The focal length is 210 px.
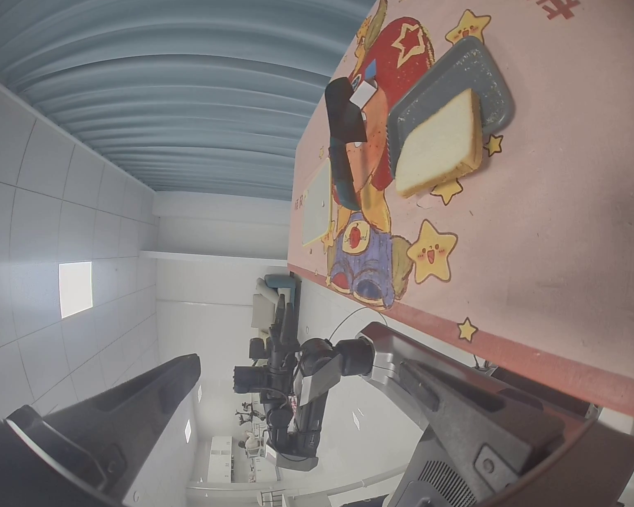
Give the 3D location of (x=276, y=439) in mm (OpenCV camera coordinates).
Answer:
(-85, 429, 391)

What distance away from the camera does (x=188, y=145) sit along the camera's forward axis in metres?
1.726

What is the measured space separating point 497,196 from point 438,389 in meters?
0.148

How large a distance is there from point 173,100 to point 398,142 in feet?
5.147

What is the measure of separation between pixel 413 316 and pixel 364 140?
281 millimetres

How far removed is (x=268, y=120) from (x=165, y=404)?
169.3 cm

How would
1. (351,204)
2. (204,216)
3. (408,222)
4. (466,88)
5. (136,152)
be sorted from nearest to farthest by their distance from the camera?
(466,88)
(408,222)
(351,204)
(136,152)
(204,216)

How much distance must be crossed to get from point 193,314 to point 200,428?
11.159ft

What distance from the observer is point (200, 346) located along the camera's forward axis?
414.2cm

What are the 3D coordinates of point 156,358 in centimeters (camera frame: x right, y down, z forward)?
(-355.7, 235.9, 373.0)

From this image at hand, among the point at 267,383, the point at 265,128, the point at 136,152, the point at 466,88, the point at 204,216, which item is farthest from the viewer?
the point at 204,216

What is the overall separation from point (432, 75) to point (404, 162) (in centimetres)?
10.7

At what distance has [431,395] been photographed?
2.79 inches

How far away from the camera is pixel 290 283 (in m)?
3.930

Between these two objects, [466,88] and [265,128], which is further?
[265,128]

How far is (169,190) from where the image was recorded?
11.071 feet

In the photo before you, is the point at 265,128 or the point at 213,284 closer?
the point at 265,128

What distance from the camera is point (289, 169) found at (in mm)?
2374

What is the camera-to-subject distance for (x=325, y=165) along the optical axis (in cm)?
52.3

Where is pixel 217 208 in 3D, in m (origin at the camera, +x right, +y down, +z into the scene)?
(-1.871, -0.853, 3.767)

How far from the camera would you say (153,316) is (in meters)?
3.645

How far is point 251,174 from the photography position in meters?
2.598

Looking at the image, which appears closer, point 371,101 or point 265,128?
point 371,101
